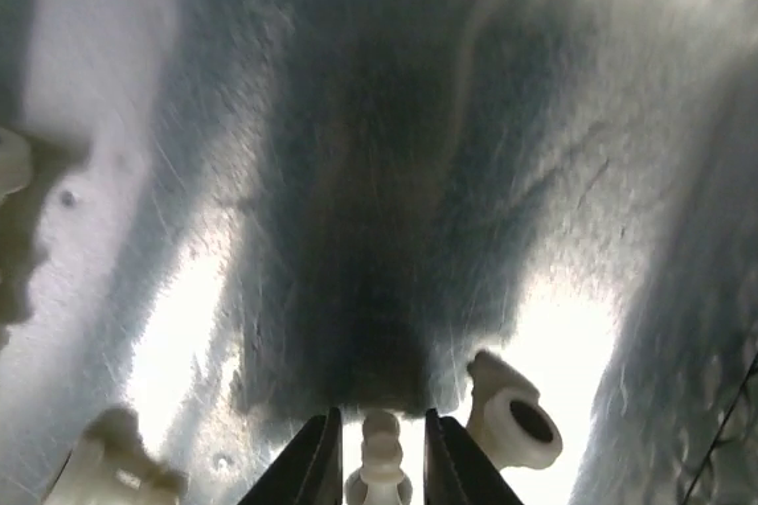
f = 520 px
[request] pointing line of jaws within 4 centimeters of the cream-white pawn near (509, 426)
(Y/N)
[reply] Y.
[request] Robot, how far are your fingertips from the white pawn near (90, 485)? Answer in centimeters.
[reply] 6.5 centimeters.
